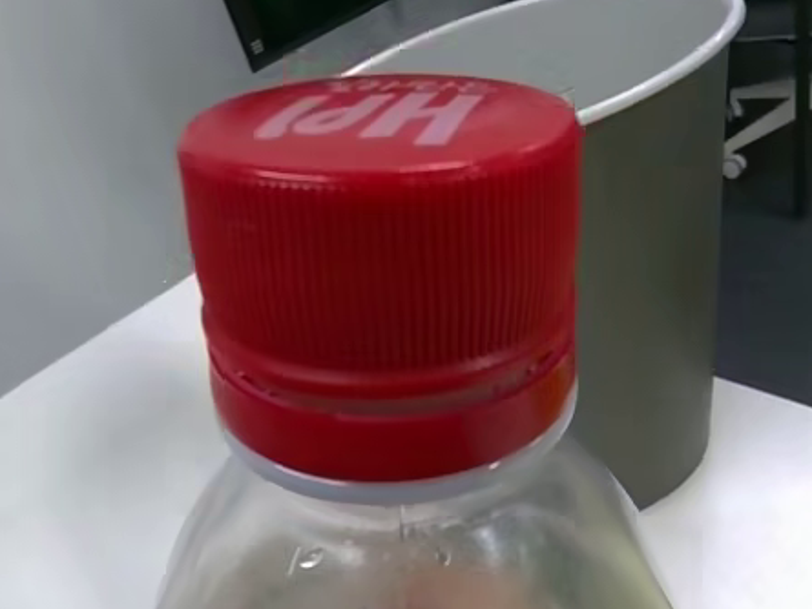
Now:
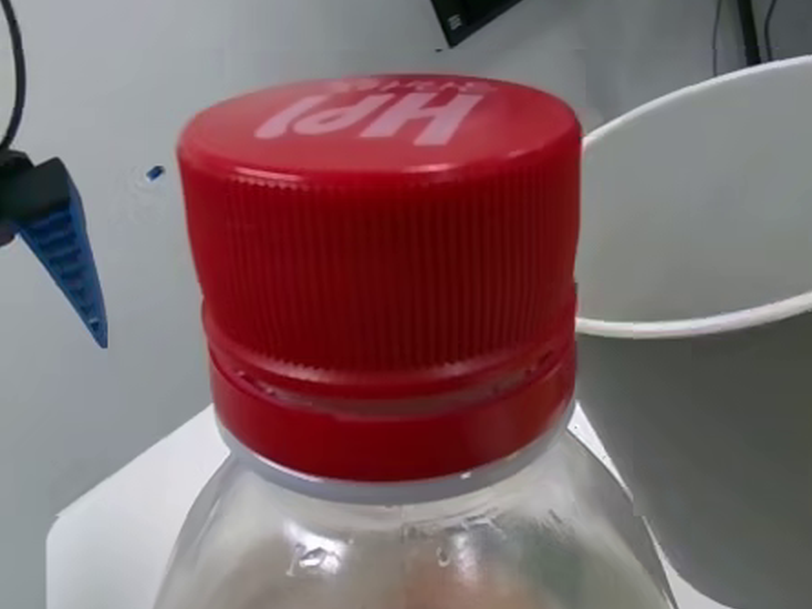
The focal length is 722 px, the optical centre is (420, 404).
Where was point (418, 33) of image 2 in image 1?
[223, 64]
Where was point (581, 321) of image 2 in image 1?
hidden
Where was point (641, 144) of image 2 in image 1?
[423, 73]
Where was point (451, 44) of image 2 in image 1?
[254, 69]
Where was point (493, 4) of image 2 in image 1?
[296, 35]
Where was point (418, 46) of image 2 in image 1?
[223, 76]
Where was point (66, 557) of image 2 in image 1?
out of view
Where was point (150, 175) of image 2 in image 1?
out of view
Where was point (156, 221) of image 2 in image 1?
out of view
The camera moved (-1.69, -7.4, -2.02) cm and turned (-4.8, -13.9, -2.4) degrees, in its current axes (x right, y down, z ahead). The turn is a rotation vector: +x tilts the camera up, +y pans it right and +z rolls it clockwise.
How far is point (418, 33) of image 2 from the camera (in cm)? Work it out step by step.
Same point in image 1: (223, 64)
Lens distortion: small
With the camera's turn undone = (223, 64) rotated by (4.8, 13.9, 2.4) degrees = (414, -5)
Shift in y = -5 - 33 = -38 px
Pixels from centre = -5 - 404 = -409 px
Depth = (focal length * move down - pixels from centre * move ahead) / shift = (722 * (-7.4) - (-409) * (-2.02)) / (-38) = (-5342.8 - 826.18) / (-38) = -6168.98 / (-38) = 162.3 cm
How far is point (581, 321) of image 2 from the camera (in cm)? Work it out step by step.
Same point in image 1: hidden, so can't triangulate
Estimated depth ~ 27.3 cm
